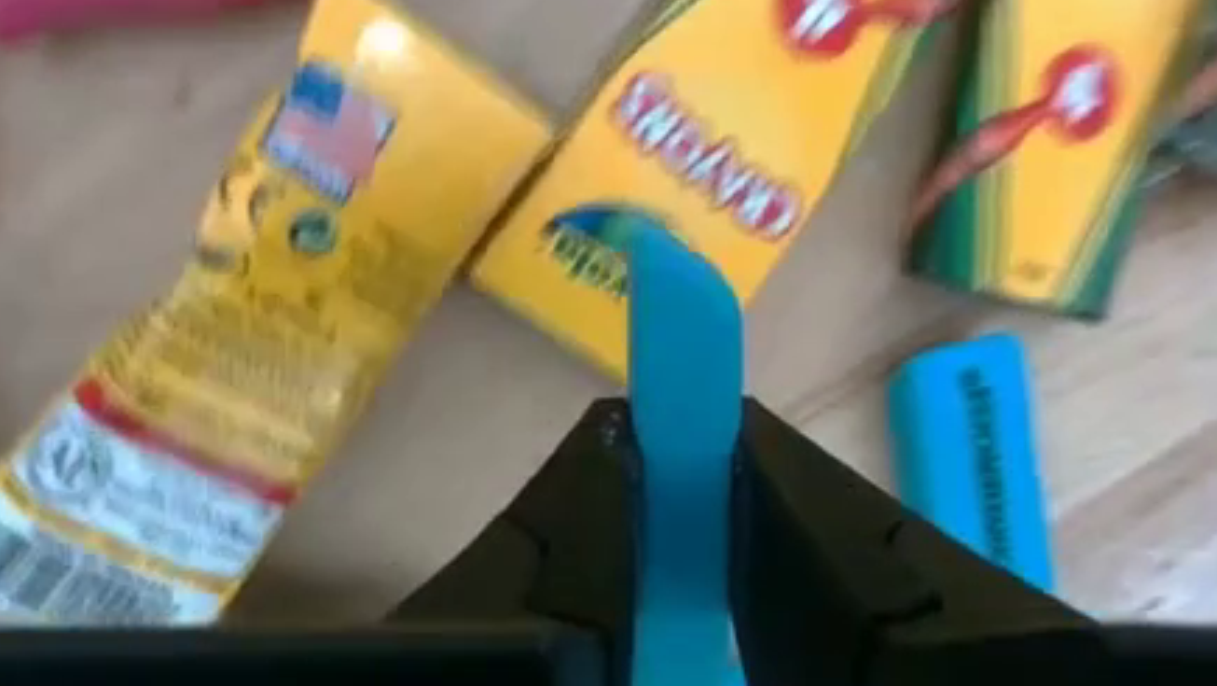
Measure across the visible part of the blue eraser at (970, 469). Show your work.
Real size ≈ 2.4 cm
Edges: (900, 479), (1036, 461)
Apparent size = sqrt((1036 - 900)^2 + (479 - 461)^2) = 137 px
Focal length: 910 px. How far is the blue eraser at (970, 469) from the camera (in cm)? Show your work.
Distance from the camera = focal length * real size / apparent size = 910 * 2.4 / 137 = 15.9 cm
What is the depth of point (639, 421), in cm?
9.3
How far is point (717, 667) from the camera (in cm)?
9.7
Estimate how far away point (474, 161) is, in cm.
12.8
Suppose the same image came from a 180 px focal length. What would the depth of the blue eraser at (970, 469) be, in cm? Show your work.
Distance from the camera = focal length * real size / apparent size = 180 * 2.4 / 137 = 3.2 cm
